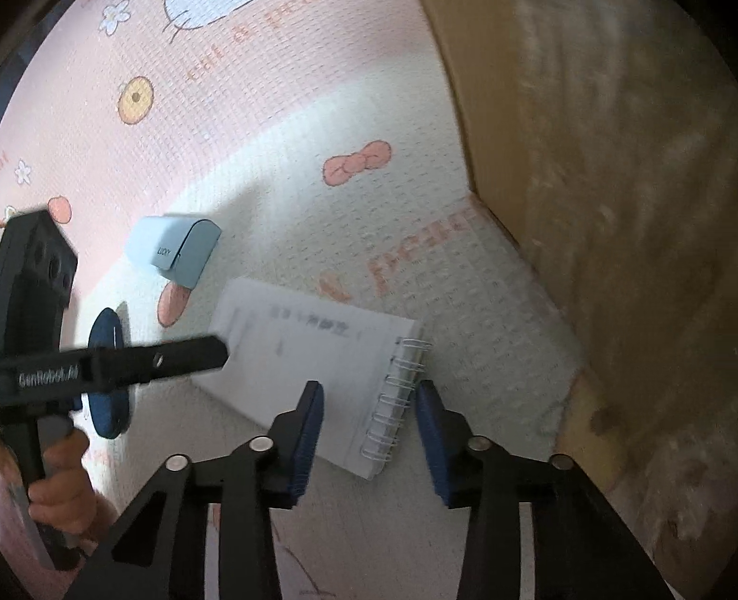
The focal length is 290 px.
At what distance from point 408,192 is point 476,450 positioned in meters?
0.132

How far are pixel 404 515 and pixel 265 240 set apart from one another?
0.177m

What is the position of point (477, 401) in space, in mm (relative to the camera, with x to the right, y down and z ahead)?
(44, 40, 107)

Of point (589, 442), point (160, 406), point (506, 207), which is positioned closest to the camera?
point (589, 442)

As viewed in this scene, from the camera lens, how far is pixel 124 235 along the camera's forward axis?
28.5cm

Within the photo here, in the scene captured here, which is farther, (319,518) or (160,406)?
(160,406)

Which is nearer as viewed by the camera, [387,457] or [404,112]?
[387,457]

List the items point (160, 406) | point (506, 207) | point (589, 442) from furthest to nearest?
point (160, 406)
point (506, 207)
point (589, 442)

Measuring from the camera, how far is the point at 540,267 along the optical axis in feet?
0.369

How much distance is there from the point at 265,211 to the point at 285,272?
0.203 feet

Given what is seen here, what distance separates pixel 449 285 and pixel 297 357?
79mm

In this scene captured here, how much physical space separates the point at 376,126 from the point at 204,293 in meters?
0.175

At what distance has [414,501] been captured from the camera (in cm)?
9.9

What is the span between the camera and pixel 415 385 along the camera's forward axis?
0.118 m

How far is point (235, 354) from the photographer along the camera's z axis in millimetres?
152

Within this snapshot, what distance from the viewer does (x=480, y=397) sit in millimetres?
107

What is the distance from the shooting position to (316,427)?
0.099 meters

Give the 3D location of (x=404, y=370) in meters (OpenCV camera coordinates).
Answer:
(0.014, 0.029, 0.116)

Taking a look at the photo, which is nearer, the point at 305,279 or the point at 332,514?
the point at 332,514

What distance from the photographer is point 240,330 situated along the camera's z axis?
0.157m

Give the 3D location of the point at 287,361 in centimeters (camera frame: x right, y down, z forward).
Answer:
(-4.0, 3.0, 13.8)

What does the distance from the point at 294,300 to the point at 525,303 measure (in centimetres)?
11.2

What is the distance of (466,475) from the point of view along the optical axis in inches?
2.61
